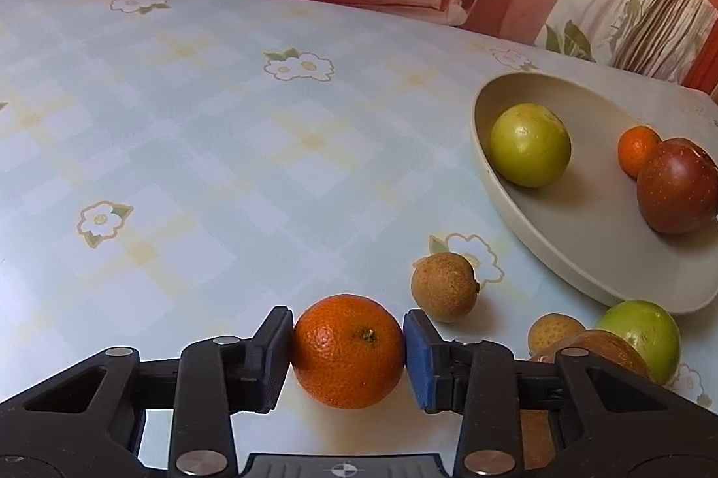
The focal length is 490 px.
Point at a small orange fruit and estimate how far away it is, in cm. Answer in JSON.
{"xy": [349, 349], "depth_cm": 13.0}
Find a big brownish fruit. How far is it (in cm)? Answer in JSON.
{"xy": [683, 187], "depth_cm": 23.8}
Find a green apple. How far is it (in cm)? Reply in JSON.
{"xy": [530, 149], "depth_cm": 24.4}
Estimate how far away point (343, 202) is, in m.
0.233
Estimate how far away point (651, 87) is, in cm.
46.7
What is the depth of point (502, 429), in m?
0.068
